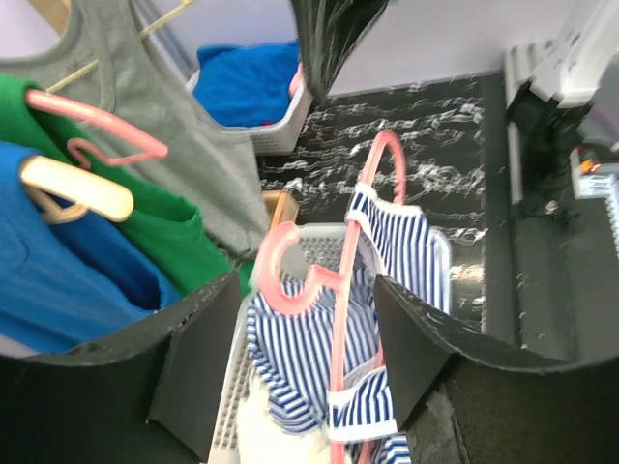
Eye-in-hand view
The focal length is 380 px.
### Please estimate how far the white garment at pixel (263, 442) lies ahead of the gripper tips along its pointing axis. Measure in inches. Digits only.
0.6

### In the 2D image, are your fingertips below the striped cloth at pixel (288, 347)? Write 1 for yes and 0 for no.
0

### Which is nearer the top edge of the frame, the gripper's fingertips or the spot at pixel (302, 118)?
the spot at pixel (302, 118)

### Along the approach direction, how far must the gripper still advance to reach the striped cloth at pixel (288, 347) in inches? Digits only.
4.2

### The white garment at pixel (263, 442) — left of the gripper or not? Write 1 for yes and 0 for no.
1

